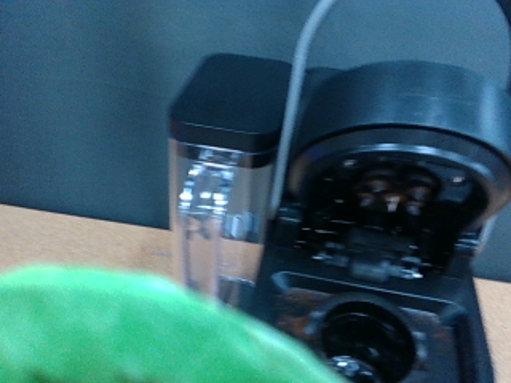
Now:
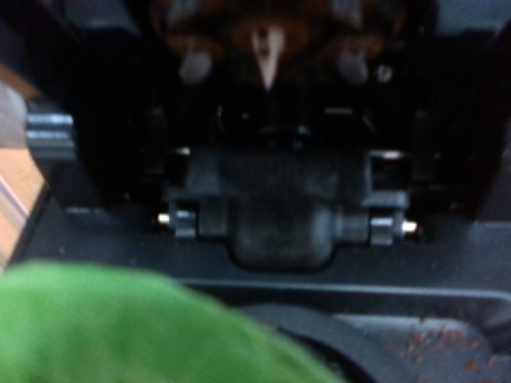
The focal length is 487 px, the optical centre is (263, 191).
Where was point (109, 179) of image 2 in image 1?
[297, 237]
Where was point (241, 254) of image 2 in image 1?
[352, 273]
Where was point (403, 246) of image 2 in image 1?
[415, 281]
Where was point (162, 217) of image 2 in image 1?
[316, 256]
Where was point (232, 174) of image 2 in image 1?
[364, 239]
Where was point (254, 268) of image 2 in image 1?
[357, 280]
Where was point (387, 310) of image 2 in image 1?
[407, 304]
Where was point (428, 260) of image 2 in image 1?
[424, 287]
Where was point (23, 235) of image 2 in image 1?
[263, 254]
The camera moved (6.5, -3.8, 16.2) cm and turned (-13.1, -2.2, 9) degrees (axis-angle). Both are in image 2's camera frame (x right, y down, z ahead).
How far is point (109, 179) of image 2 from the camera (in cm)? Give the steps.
Match in image 1: (297, 237)
Lens distortion: small
With the camera's turn undone = (297, 237) rotated by (13.1, 2.2, -9) degrees = (314, 118)
Parallax in x = 314 - 109 = 205 px
Pixels from centre = 314 - 263 = 51 px
Depth = (focal length · move right - pixels from centre · move ahead) / parallax = (487 · 6.5 - 51 · 16.2) / 205 = (3165.5 - 826.2) / 205 = 2339.3 / 205 = 11.4 cm
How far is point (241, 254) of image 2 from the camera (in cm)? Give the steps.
Match in image 1: (352, 273)
Lens distortion: small
With the camera's turn undone = (352, 273) rotated by (13.1, 2.2, -9) degrees = (374, 145)
Parallax in x = 374 - 241 = 133 px
Pixels from centre = 374 - 263 = 111 px
Depth = (focal length · move right - pixels from centre · move ahead) / parallax = (487 · 6.5 - 111 · 16.2) / 133 = (3165.5 - 1798.2) / 133 = 1367.3 / 133 = 10.3 cm
